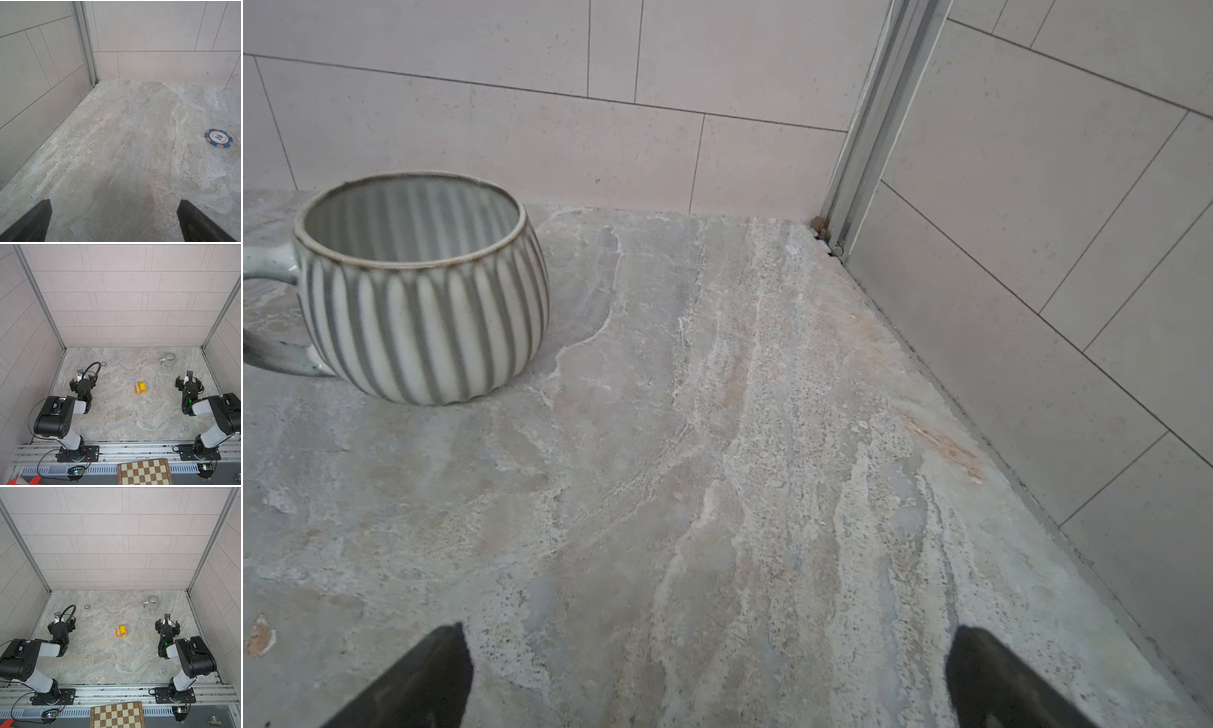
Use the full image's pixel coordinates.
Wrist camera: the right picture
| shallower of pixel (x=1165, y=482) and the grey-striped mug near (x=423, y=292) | grey-striped mug near (x=423, y=292) |
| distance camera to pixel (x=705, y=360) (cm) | 30.2 |
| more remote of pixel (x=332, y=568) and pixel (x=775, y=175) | pixel (x=775, y=175) |
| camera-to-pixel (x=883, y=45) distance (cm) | 43.1 |
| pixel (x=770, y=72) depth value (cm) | 42.1 |
